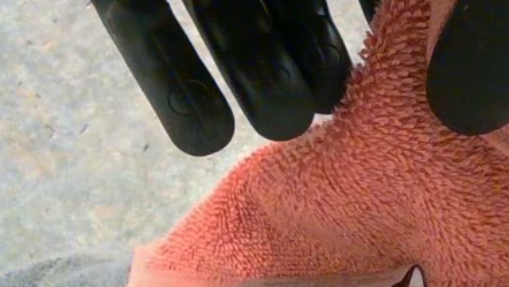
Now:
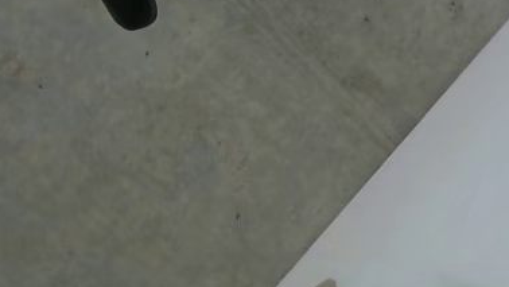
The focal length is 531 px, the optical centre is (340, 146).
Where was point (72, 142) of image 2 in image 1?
out of view
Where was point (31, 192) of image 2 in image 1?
out of view
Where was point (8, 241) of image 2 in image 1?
out of view
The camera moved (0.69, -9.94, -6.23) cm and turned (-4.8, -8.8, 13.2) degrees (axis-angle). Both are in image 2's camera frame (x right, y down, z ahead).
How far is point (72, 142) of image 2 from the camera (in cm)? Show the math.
In image 1: out of view, so can't triangulate
Estimated depth ≈ 61.7 cm
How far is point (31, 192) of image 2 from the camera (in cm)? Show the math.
In image 1: out of view, so can't triangulate
Estimated depth ≈ 60.7 cm
